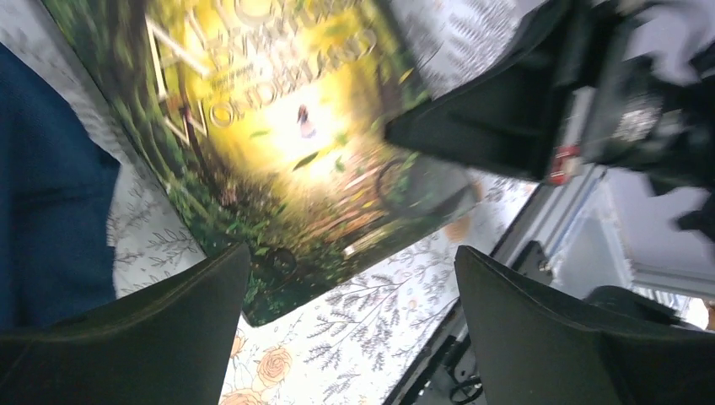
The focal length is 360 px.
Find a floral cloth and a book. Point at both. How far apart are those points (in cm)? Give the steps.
Floral cloth: at (331, 356), depth ≈ 30.4 cm
Book: at (254, 88), depth ≈ 19.0 cm
Difference across the image ≈ 19.1 cm
Depth difference = 30.4 - 19.0 = 11.4 cm
Straight-line distance = √(difference across the image² + depth difference²) = √(19.1² + 11.4²) = 22.2 cm
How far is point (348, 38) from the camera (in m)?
0.197
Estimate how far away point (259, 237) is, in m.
0.198
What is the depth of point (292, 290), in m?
0.204
